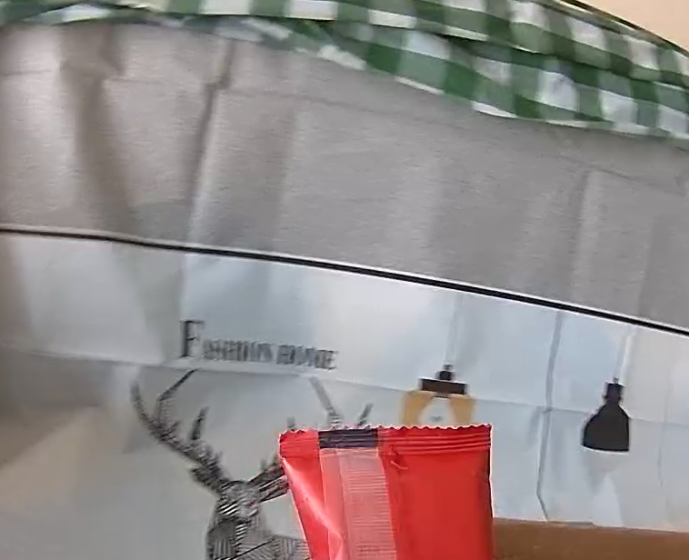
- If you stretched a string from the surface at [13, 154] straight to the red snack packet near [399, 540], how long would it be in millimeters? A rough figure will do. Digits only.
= 442
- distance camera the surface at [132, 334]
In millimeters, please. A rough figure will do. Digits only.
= 487
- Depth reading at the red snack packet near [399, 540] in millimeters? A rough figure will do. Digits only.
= 140
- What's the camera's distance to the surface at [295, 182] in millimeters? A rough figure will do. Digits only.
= 521
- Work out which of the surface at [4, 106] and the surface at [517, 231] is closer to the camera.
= surface at [4, 106]
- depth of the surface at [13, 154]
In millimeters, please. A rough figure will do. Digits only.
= 461
